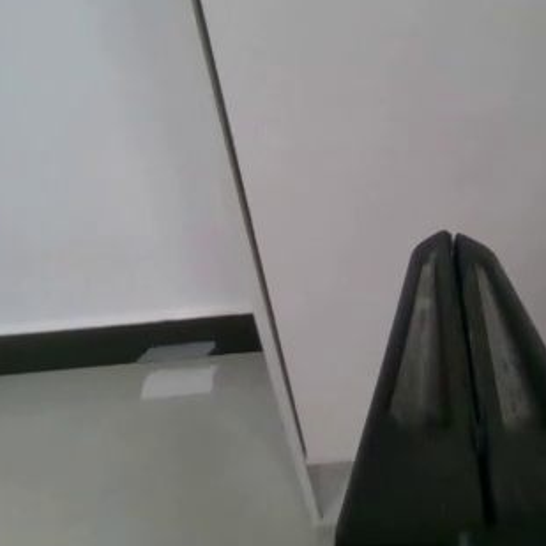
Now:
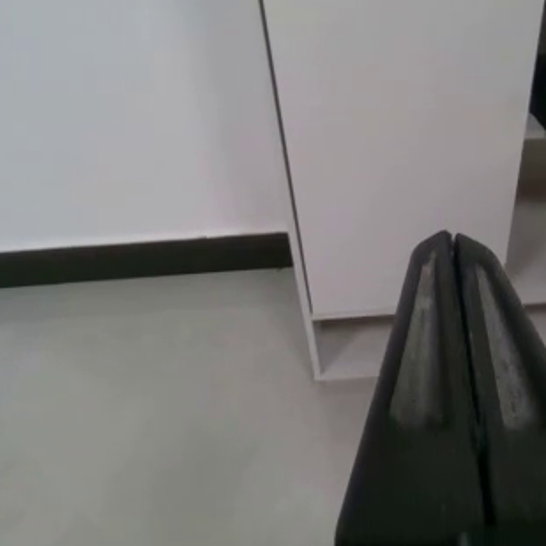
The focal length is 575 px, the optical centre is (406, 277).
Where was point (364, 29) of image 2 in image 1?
[385, 86]
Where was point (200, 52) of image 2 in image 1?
[158, 99]
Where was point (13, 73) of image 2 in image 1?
out of view
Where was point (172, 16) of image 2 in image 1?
[116, 53]
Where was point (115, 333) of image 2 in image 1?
[64, 447]
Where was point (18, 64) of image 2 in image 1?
out of view
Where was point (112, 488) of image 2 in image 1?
out of view
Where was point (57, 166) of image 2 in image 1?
out of view
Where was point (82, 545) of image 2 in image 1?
out of view
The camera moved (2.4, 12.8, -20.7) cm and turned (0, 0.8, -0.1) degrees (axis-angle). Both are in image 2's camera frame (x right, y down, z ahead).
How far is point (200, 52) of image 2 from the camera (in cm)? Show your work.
Match in image 1: (158, 99)
Lens distortion: small
Without the rotation = (158, 99) rotated by (0, -0.8, 0.1) degrees = (149, 97)
Disparity in x = 149 − 200 = -51 px
Pixels from centre = 149 − 406 = -257 px
Depth = (focal length × move right − pixels from centre × move ahead) / disparity = (575 × 2.4 − (-257) × (-20.7)) / (-51) = (1380 − 5319.9) / (-51) = -3939.9 / (-51) = 77.3 cm
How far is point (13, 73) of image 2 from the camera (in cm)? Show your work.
Match in image 1: out of view, so can't triangulate
Depth ≈ 76.9 cm
